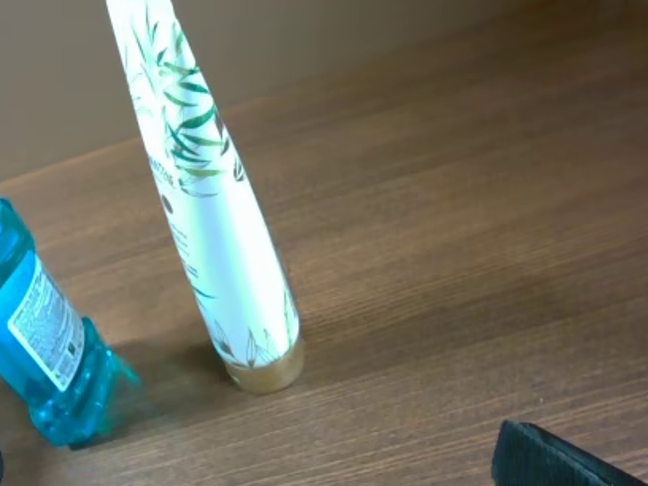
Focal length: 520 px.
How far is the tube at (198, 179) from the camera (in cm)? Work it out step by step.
Actual span ≈ 3.6 cm
Opposite edges: (160, 194), (241, 163)
Span in pixels = sqrt((241 - 160)^2 + (194 - 163)^2) = 87 px
Depth = focal length * actual span / span in pixels = 520 * 3.6 / 87 = 21.5 cm
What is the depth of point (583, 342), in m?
0.269
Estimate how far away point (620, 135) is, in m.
0.392
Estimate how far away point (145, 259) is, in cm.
41.7
